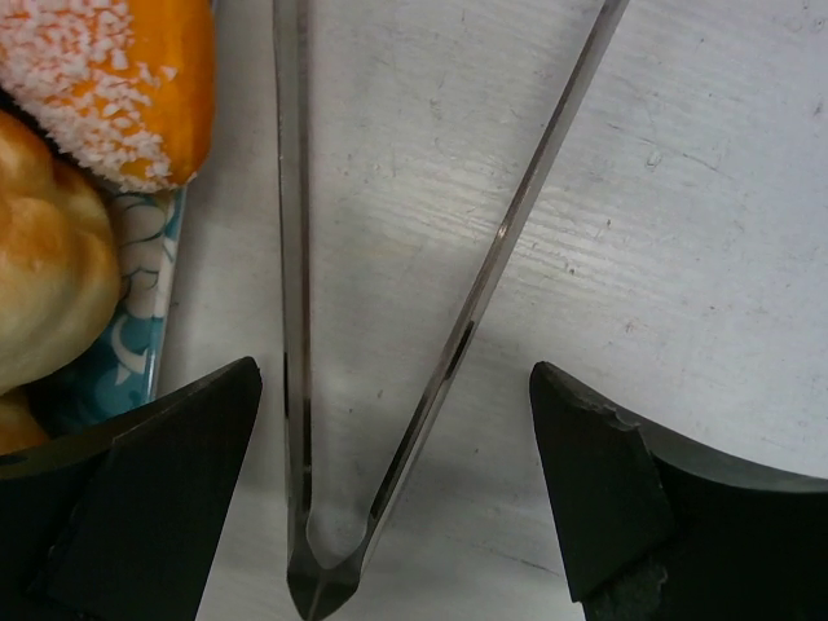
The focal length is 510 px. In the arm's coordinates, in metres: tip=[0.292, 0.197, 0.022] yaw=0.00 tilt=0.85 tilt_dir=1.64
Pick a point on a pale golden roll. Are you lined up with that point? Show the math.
Pale golden roll: pixel (58, 264)
Going straight down, the gripper lands at: (396, 370)
Offset right in the image ≈ -0.067 m
Offset up in the image ≈ 0.029 m
Image right, in the arm's axes = (cos(yaw), sin(yaw)) = (cos(0.00), sin(0.00)) = (1.000, 0.000)
Image up, in the arm's axes = (-sin(yaw), cos(yaw)) = (0.000, 1.000)
Move = offset right × image right + offset up × image up = -0.067 × (1.000, 0.000) + 0.029 × (0.000, 1.000) = (-0.067, 0.029) m
Target = tip + move = (0.292, 0.197) + (-0.067, 0.029) = (0.225, 0.226) m
Distance to move = √((-0.067)² + 0.029²) = 0.073 m
Lined up (within 0.02 m)? 0.073 ≥ 0.02, so no
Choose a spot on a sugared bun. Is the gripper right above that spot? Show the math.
Sugared bun: pixel (113, 76)
Going straight down, the gripper lands at: (396, 370)
Offset right in the image ≈ -0.050 m
Offset up in the image ≈ 0.066 m
Image right, in the arm's axes = (cos(yaw), sin(yaw)) = (cos(0.00), sin(0.00)) = (1.000, 0.000)
Image up, in the arm's axes = (-sin(yaw), cos(yaw)) = (0.000, 1.000)
Move = offset right × image right + offset up × image up = -0.050 × (1.000, 0.000) + 0.066 × (0.000, 1.000) = (-0.050, 0.066) m
Target = tip + move = (0.292, 0.197) + (-0.050, 0.066) = (0.242, 0.263) m
Distance to move = √((-0.050)² + 0.066²) = 0.083 m
Lined up (within 0.02 m)? 0.083 ≥ 0.02, so no
